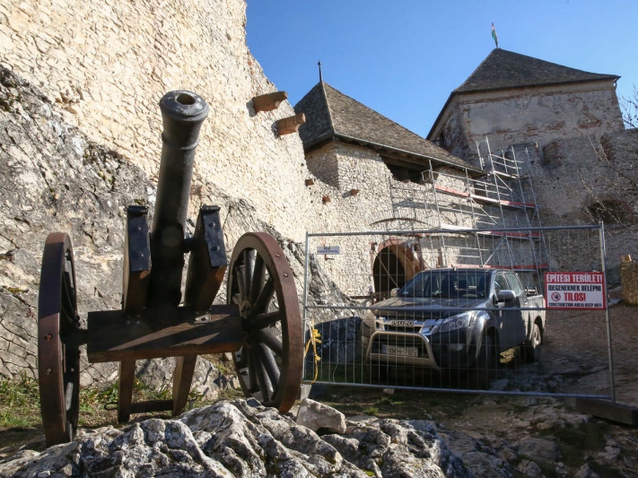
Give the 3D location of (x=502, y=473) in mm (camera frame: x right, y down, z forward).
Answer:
(986, 1262, 2596)

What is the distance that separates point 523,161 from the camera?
2139 centimetres

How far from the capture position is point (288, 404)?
2.73m

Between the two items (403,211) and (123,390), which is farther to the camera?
(403,211)

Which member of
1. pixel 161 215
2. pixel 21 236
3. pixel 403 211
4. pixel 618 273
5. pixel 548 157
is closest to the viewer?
pixel 161 215

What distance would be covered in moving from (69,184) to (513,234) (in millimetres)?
14670

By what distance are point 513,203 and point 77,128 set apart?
17888 millimetres

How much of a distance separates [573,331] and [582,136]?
15253 mm

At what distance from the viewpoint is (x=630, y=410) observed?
380cm

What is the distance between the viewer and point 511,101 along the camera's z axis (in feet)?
73.5

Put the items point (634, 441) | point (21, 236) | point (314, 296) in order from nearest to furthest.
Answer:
point (634, 441) → point (21, 236) → point (314, 296)

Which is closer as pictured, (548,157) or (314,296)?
(314,296)

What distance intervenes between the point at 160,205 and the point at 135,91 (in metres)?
5.33

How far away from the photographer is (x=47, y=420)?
88.2 inches

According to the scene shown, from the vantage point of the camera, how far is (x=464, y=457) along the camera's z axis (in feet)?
9.17

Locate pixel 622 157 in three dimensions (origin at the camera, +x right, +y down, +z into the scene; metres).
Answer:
(12.99, -3.50, 20.49)

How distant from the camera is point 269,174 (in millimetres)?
10472

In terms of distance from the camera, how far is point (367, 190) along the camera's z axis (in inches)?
565

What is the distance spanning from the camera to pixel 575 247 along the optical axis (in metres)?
18.8

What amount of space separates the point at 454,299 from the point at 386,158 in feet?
36.2

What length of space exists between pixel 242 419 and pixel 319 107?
1453cm

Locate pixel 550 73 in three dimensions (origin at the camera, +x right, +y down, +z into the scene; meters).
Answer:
(11.22, -8.04, 23.28)

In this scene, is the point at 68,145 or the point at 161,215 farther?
the point at 68,145
